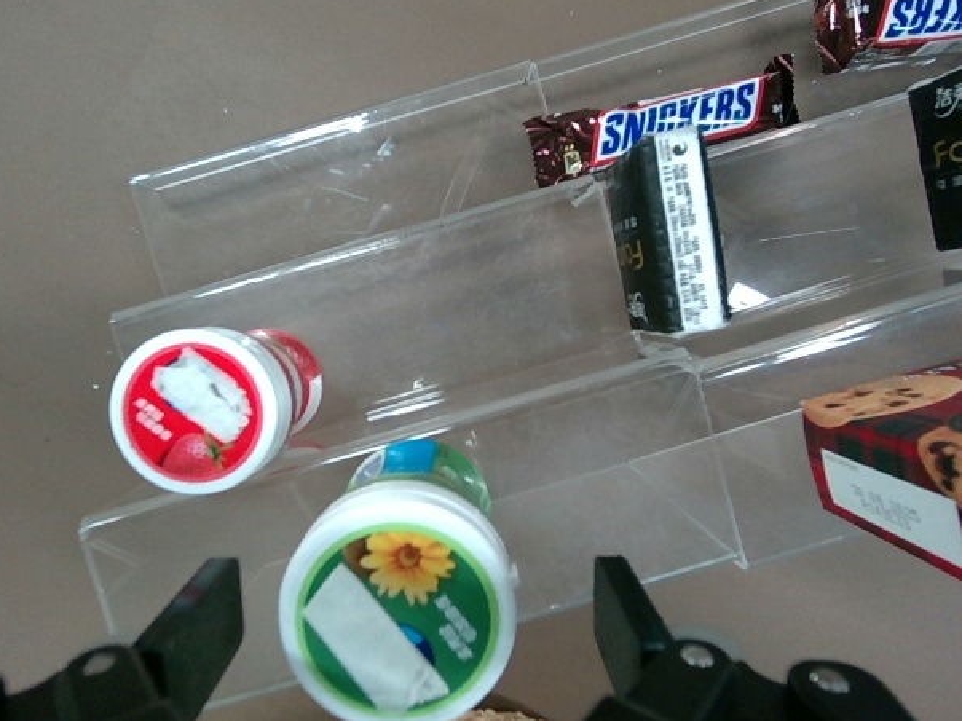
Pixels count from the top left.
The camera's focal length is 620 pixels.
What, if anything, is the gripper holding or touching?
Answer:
The gripper's jaws are open and do not appear to be holding or touching anything.
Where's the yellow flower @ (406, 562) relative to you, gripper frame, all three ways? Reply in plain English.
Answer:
To touch the yellow flower @ (406, 562), the robot must shift its gripper 0.2 cm to the left, 0.9 cm up and 1.7 cm back.
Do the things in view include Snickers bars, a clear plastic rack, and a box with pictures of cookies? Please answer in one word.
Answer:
Yes
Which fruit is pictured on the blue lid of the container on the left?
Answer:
A strawberry, but the lid is red and white.
